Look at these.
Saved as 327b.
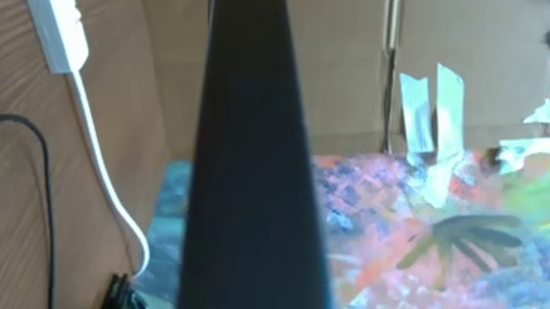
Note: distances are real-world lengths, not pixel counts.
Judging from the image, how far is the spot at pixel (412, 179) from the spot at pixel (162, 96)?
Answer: 56.5 cm
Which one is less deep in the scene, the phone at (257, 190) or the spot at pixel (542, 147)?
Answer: the phone at (257, 190)
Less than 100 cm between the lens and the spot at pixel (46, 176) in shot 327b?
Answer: yes
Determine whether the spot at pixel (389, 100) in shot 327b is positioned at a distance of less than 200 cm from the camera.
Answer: yes
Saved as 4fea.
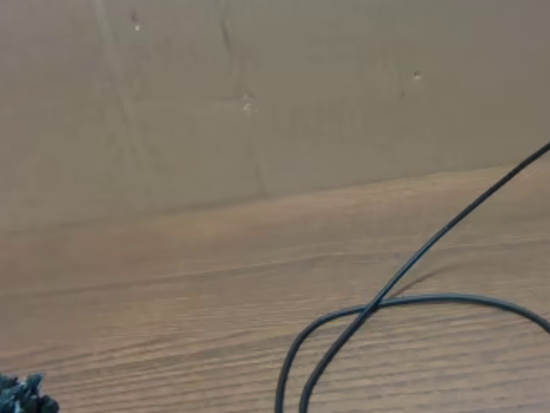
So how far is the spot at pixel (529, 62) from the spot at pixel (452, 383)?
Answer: 36.4 cm
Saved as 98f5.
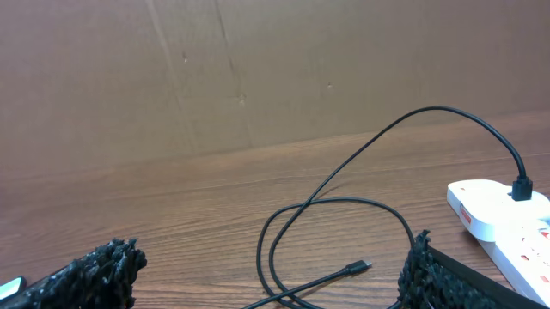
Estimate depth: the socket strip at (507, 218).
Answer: 25.5 cm
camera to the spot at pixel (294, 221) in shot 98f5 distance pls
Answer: 39.1 cm
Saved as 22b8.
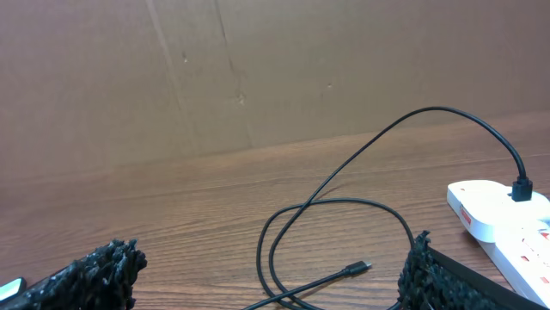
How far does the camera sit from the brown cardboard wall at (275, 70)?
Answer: 57.8 cm
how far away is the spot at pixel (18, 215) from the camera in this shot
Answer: 59.6 cm
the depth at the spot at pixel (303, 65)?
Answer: 56.5 cm
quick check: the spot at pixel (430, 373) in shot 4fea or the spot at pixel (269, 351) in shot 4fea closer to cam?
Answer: the spot at pixel (430, 373) in shot 4fea
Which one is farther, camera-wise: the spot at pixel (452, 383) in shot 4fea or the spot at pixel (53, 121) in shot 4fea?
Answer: the spot at pixel (53, 121) in shot 4fea
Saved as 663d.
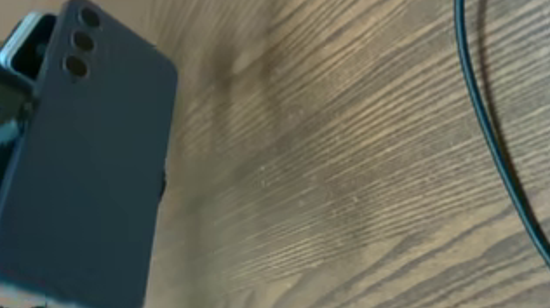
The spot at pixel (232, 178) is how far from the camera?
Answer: 45.1 cm
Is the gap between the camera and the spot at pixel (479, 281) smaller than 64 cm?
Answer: yes
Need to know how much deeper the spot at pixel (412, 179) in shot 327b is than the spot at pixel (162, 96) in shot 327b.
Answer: 14.3 cm
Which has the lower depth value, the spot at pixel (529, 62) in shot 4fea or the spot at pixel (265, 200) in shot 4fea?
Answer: the spot at pixel (529, 62) in shot 4fea
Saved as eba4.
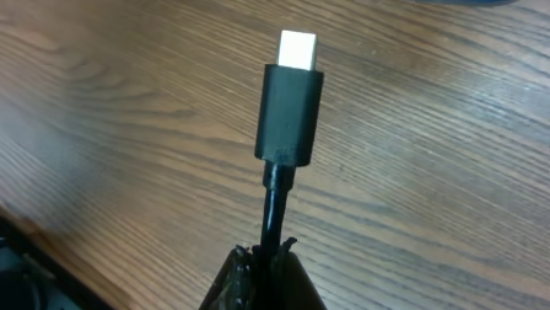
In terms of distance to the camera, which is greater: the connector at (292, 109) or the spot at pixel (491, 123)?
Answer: the spot at pixel (491, 123)
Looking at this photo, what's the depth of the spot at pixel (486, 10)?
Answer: 25.3 cm
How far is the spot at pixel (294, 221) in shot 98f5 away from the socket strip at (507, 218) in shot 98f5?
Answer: 23.4 cm
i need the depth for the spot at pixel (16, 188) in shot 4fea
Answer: 73.0 cm
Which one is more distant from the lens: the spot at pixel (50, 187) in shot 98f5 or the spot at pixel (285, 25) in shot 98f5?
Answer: the spot at pixel (50, 187) in shot 98f5
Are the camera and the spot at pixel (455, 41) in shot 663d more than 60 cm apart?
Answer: no
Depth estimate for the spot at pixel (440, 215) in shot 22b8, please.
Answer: 34.4 cm
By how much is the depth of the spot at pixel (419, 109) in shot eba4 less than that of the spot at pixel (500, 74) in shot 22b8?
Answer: 24.7 cm
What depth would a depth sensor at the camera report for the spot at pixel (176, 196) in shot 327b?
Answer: 106.3 cm
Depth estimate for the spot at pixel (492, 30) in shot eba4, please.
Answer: 25.2 cm
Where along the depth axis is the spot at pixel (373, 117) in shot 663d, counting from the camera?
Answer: 31.2 cm
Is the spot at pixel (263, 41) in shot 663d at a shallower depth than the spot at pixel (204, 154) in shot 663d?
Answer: yes
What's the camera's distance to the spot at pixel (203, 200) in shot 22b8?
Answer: 49.2 cm
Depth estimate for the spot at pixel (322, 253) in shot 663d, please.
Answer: 36.4 cm
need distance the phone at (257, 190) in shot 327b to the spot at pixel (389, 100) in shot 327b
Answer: 94.1 cm
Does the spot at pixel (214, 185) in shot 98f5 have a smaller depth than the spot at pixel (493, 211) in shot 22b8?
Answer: no
